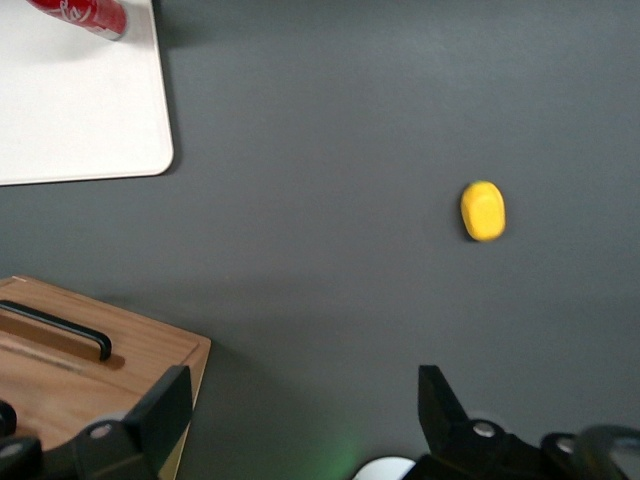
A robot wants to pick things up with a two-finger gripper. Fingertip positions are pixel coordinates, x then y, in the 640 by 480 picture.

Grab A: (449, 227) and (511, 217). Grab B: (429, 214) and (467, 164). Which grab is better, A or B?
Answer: A

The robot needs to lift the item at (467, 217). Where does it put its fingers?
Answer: [[462, 235], [499, 185]]

